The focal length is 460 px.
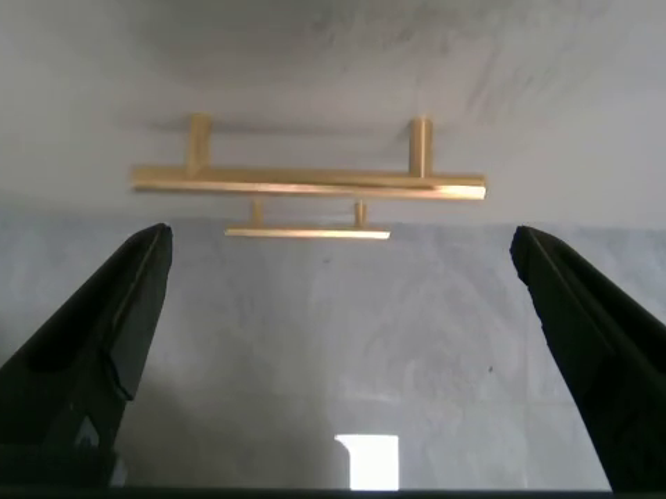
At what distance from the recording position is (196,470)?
57.5 cm

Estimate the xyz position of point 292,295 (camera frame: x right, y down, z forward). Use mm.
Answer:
(-54, 62, 595)

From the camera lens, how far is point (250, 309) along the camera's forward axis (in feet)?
1.943

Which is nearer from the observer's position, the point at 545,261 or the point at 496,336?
the point at 545,261

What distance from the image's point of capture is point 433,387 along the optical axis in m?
0.590

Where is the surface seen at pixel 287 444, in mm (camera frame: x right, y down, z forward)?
(-58, 251, 577)

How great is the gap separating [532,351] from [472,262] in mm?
138

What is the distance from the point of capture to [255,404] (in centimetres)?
58.1

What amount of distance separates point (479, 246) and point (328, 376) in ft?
0.865

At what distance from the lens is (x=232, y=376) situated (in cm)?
58.4

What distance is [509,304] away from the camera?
23.88 inches

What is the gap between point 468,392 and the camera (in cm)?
59.1

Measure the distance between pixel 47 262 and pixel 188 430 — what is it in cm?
29.4

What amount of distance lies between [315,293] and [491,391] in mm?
260

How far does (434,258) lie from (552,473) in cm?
30.7

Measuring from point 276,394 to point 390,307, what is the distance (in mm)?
186

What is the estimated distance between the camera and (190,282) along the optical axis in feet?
1.947

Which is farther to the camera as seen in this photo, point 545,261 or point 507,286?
point 507,286

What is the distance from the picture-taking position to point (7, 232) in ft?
1.949

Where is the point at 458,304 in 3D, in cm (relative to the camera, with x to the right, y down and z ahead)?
(16.4, 7.3, 60.3)
